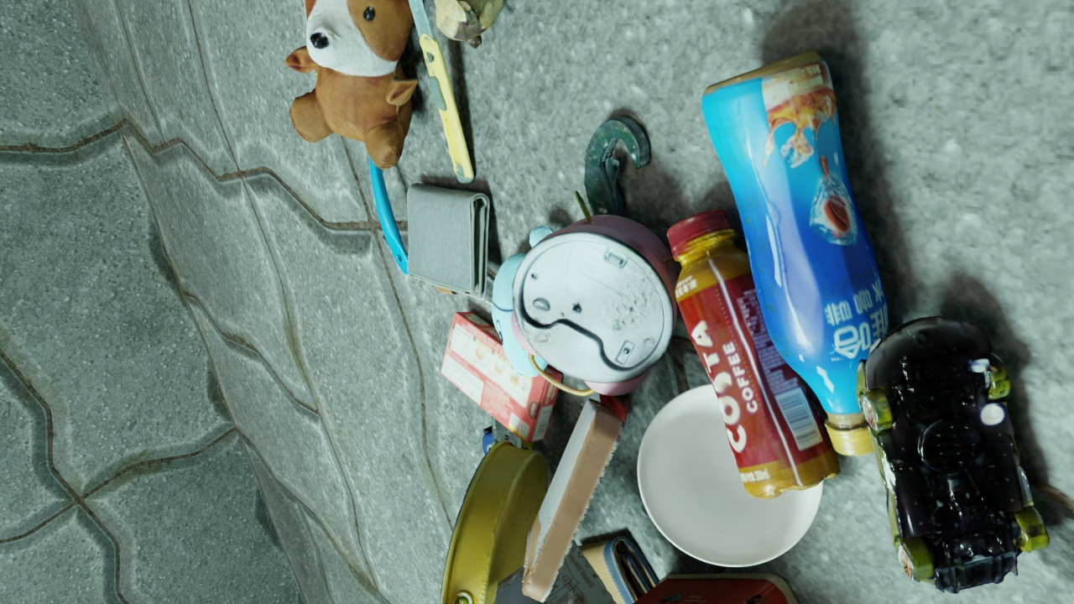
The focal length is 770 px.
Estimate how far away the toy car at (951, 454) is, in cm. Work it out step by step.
Edge pixels: (916, 320), (983, 585)
Physical size: about 14.2 cm
Size in the image = sqrt((983 - 916)^2 + (585 - 320)^2) = 273 px
Distance = focal length * physical size / size in the image = 770 * 14.2 / 273 = 40.1 cm
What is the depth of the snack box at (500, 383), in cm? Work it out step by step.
Edge pixels: (448, 334), (549, 418)
Physical size: about 13.5 cm
Size in the image = sqrt((549 - 448)^2 + (418 - 334)^2) = 131 px
Distance = focal length * physical size / size in the image = 770 * 13.5 / 131 = 79.4 cm
